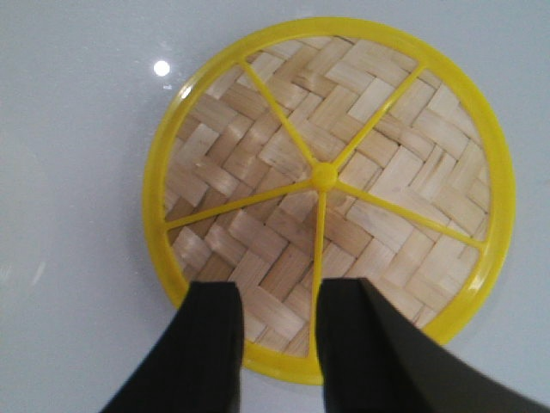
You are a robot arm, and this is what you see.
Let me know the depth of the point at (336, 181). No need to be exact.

0.23 m.

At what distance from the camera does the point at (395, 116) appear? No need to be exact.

0.24 m.

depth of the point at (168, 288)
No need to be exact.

0.25 m.

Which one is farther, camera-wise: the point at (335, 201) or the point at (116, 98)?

The point at (116, 98).

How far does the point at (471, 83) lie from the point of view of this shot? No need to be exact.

0.26 m.

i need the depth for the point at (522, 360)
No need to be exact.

0.25 m.

